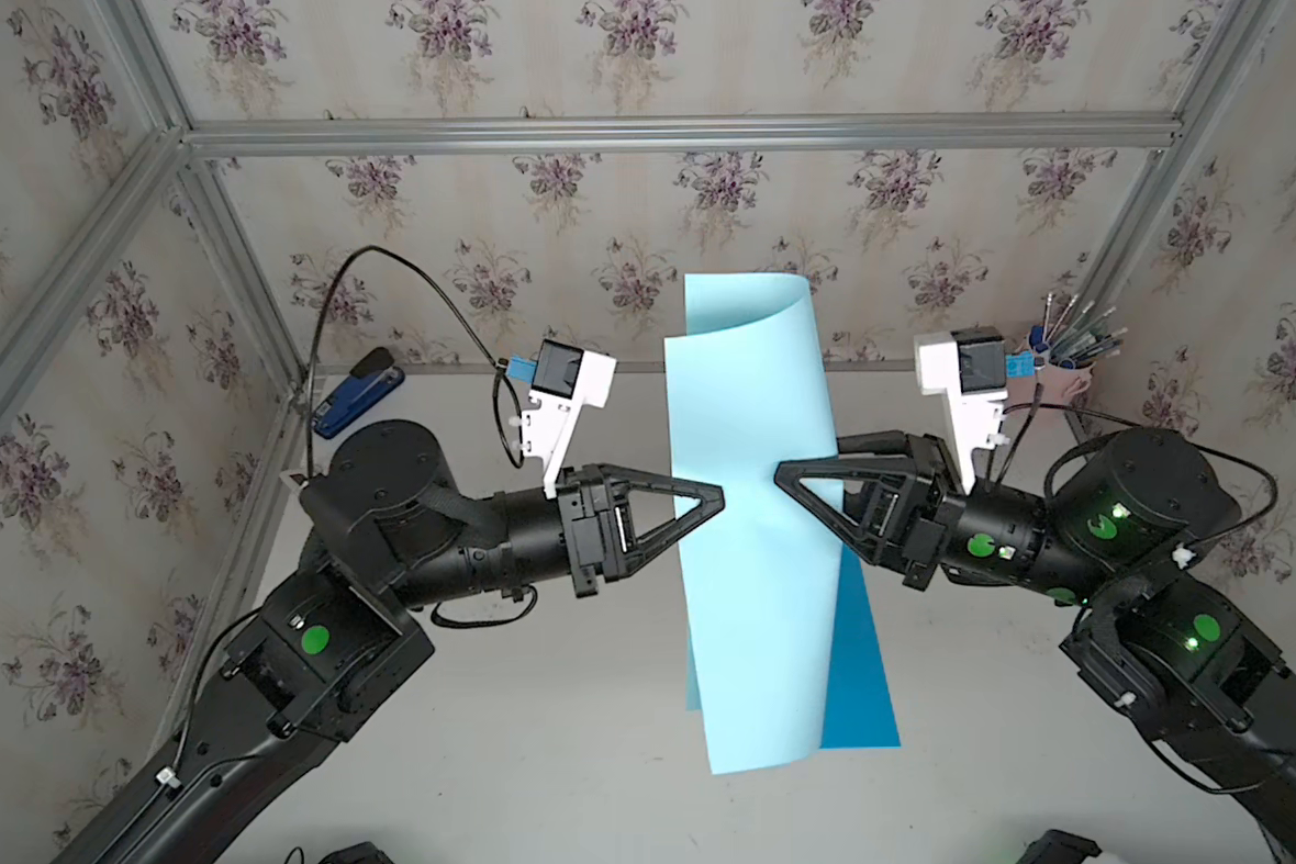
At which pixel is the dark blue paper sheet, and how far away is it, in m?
(859, 707), 0.894 m
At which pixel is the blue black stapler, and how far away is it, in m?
(376, 377), 1.169 m
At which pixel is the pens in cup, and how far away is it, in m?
(1072, 337), 1.131 m
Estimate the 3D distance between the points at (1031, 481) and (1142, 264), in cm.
79.5
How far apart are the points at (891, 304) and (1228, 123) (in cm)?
44.5
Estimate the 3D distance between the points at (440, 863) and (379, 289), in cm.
74.9
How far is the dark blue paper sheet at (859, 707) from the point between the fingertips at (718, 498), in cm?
50.5
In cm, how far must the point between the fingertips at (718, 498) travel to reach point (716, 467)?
2.0
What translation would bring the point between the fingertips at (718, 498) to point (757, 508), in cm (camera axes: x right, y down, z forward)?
2.4, 0.6, 0.2
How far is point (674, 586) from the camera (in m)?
0.49
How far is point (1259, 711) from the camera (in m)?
0.42
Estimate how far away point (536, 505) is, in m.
0.47
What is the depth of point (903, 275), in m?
1.17
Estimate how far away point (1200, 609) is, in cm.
44.9
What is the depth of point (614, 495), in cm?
47.3
